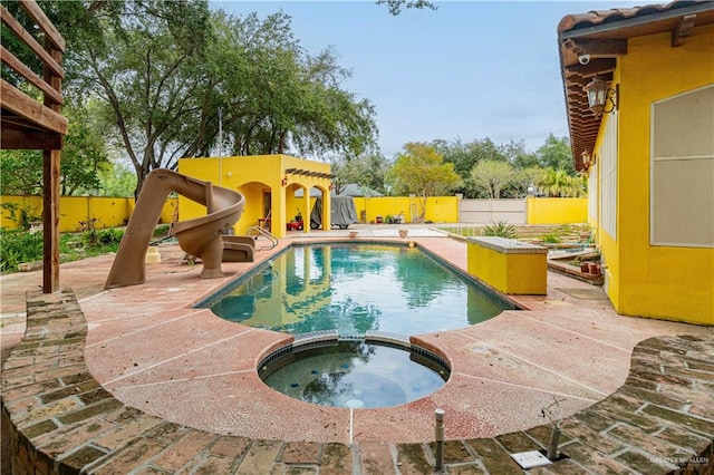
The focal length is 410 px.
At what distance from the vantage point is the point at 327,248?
1612 cm

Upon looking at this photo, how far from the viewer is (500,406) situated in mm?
2758

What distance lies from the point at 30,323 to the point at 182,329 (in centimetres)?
138

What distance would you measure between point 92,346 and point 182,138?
19.0m

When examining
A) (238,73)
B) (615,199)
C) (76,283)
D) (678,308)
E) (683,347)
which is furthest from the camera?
(238,73)

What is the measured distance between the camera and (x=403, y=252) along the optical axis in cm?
1457

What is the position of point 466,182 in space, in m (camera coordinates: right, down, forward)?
(10.77, -5.41, 39.94)

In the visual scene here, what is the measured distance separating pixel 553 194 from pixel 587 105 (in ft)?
85.7

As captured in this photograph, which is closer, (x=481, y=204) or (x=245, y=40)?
(x=245, y=40)

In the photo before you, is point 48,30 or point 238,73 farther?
point 238,73

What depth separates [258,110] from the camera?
720 inches

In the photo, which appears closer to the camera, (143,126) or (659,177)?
(659,177)

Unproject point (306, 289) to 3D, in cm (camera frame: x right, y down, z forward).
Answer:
(-107, 110, 861)

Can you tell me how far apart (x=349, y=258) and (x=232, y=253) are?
4.58 m

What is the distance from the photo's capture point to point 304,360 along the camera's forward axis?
4398 millimetres

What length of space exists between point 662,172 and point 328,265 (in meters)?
8.53

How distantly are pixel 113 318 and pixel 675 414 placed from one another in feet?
18.6

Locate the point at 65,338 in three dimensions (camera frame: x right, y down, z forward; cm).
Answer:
(-252, 87, 352)

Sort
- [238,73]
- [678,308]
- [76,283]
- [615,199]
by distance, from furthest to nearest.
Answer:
[238,73] > [76,283] > [615,199] > [678,308]

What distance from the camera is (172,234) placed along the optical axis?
849cm

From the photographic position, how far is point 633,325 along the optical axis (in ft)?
15.0

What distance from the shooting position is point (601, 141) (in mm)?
8820

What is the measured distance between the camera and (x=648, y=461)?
6.31 ft
